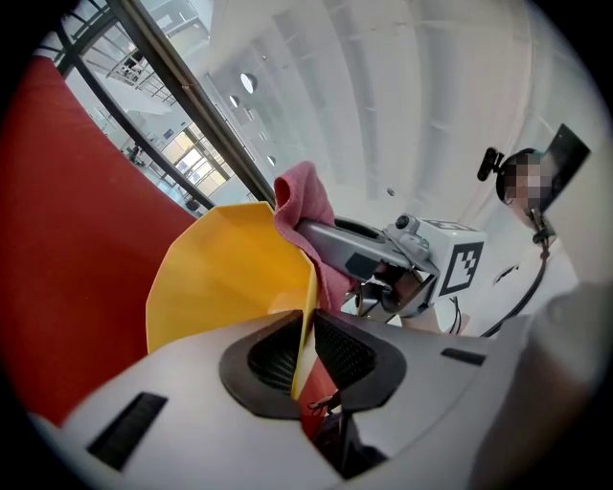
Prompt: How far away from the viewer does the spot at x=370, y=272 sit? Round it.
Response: 5 inches

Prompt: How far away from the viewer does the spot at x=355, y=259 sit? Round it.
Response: 5 inches

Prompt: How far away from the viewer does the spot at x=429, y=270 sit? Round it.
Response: 4 inches

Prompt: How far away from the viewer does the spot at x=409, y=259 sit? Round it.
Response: 5 inches

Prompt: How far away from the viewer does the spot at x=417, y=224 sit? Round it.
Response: 5 inches

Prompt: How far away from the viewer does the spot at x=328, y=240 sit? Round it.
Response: 5 inches

